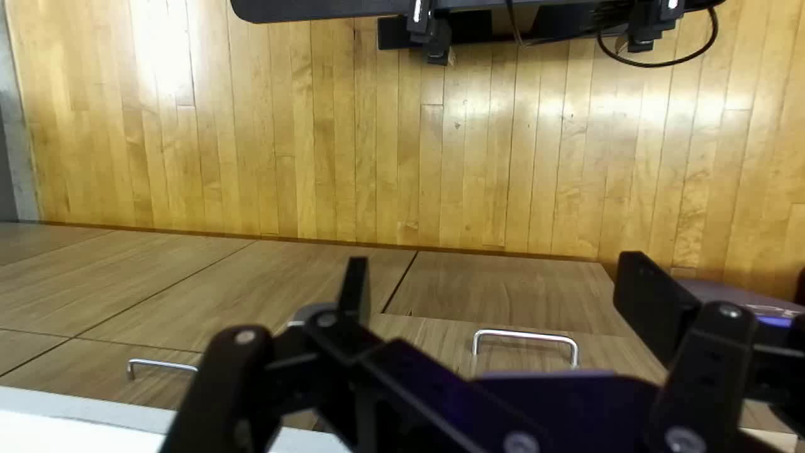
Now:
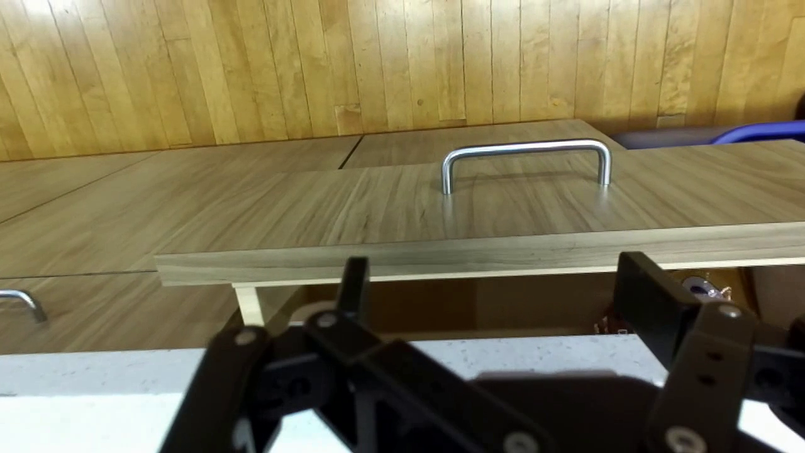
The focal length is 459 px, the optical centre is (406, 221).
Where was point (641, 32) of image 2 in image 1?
[658, 197]
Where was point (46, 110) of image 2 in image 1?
[173, 193]
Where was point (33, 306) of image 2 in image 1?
hidden
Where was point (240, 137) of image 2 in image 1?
[317, 235]
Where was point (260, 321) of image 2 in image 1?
hidden
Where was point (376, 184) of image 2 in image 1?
[430, 337]
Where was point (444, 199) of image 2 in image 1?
[472, 360]
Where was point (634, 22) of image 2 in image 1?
[653, 189]
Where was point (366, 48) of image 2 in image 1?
[429, 181]
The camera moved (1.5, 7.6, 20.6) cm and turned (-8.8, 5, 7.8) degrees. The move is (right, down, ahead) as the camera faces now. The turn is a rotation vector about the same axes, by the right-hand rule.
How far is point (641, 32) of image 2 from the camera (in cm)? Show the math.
Match in image 1: (658, 197)
Lens distortion: small
With the camera's turn undone = (658, 197) rotated by (8.8, -5, -7.8) degrees = (604, 97)
Disparity in y = 97 - 32 = 65 px
Pixels from centre = 97 - 221 = -124 px
Depth = (focal length * move down - pixels from centre * move ahead) / disparity = (459 * 7.6 - (-124) * 20.6) / 65 = (3488.4 - (-2554.4)) / 65 = 6042.8 / 65 = 93.0 cm
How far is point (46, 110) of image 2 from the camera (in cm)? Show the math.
Match in image 1: (173, 193)
Lens distortion: small
With the camera's turn undone = (173, 193) rotated by (8.8, -5, -7.8) degrees = (109, 155)
Disparity in x = 109 - 46 = 63 px
Pixels from centre = 109 - 406 = -297 px
Depth = (focal length * move right - pixels from centre * move ahead) / disparity = (459 * 1.5 - (-297) * 20.6) / 63 = (688.5 - (-6118.2)) / 63 = 6806.7 / 63 = 108.0 cm
